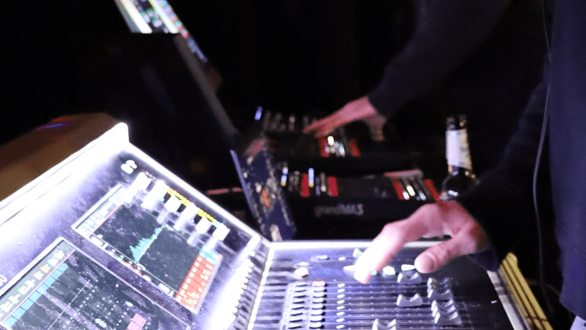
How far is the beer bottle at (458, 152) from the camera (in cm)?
177.3
